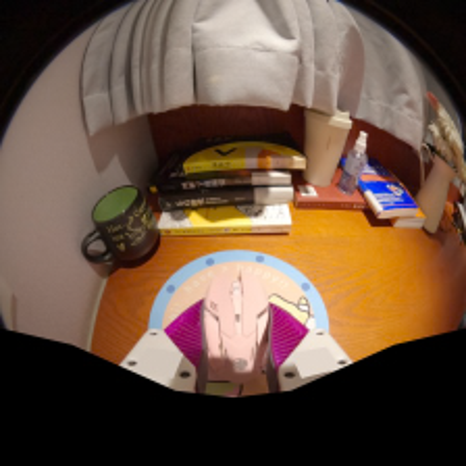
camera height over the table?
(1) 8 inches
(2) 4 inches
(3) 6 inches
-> (1) 8 inches
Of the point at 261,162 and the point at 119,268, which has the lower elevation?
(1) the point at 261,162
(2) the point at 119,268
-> (2) the point at 119,268
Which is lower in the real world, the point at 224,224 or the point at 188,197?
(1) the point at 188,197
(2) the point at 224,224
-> (2) the point at 224,224
